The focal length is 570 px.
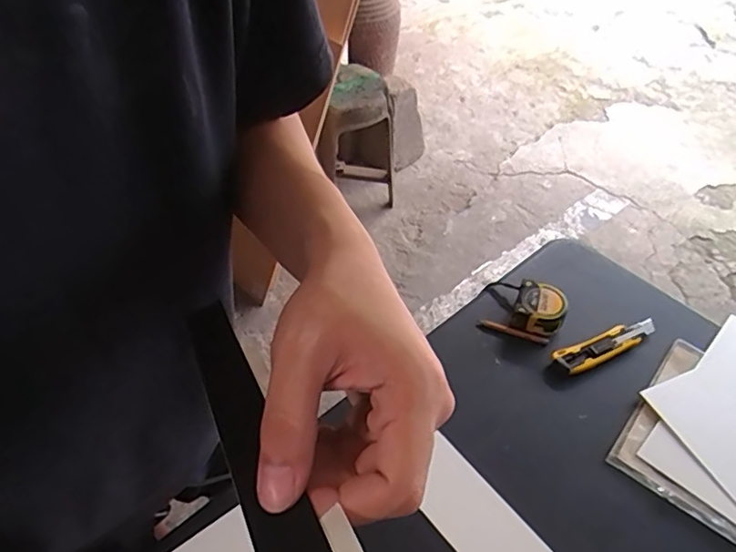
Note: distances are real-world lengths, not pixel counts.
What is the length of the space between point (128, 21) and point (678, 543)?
25.98 inches

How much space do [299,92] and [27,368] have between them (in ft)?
0.714

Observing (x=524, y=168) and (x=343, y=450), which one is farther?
(x=524, y=168)

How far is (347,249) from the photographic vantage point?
0.273m

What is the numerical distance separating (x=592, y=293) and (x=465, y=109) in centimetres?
193.4

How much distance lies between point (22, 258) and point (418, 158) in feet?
6.850

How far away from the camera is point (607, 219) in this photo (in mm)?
2077

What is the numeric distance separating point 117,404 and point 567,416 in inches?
20.14

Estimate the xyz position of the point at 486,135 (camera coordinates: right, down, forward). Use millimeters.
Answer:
(513, -607, 2451)

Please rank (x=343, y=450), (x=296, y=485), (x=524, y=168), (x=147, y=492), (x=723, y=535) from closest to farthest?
(x=296, y=485)
(x=343, y=450)
(x=147, y=492)
(x=723, y=535)
(x=524, y=168)

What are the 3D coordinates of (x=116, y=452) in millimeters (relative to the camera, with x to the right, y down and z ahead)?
(-176, 123, 397)

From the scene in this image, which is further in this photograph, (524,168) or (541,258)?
(524,168)

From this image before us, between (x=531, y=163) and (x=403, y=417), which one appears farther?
(x=531, y=163)

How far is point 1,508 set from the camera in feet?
1.076

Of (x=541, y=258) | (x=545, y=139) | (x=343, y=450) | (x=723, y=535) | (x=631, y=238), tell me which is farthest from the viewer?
(x=545, y=139)

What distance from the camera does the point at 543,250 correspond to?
2.863ft

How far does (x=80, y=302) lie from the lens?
298mm

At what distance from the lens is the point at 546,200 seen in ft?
6.931

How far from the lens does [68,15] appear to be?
8.84 inches

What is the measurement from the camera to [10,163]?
9.16 inches

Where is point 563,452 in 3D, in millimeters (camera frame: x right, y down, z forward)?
(222, 200, 646)

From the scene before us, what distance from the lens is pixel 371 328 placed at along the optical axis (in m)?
0.233

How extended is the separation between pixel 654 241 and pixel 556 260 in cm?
135.5
